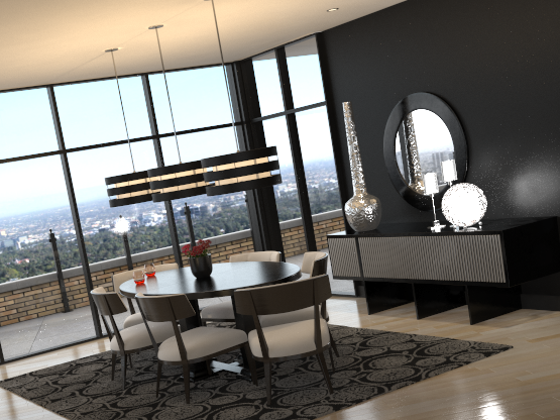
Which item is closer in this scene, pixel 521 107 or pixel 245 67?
pixel 521 107

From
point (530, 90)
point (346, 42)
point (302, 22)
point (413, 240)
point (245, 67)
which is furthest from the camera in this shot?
point (245, 67)

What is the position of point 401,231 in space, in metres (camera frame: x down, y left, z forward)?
(0.20, -1.05, 7.92)

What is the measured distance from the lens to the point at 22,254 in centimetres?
909

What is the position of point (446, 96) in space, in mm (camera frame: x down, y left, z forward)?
(-965, -1424, 7949)

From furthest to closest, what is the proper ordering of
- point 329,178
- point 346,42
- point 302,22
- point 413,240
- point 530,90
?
point 329,178 → point 346,42 → point 302,22 → point 413,240 → point 530,90

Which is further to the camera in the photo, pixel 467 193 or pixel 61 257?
pixel 61 257

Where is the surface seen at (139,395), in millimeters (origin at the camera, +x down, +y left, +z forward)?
(1402, 1063, 6614)

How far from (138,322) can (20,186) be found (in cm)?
241

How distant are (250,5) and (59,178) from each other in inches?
136

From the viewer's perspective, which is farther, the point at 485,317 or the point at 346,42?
the point at 346,42

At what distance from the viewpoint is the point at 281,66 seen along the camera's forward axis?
9.83 m

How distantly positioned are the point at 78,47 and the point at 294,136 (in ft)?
10.5

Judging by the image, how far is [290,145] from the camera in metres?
9.91

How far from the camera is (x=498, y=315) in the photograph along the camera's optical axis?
7428 millimetres

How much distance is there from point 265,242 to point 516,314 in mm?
3802

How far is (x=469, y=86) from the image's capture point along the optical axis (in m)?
7.71

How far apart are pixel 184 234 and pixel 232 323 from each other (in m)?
1.55

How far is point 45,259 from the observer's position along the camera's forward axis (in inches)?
363

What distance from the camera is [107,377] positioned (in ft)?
24.3

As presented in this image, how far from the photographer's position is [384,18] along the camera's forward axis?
843 cm

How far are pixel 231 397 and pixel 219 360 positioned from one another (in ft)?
4.01

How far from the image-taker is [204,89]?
33.8 ft
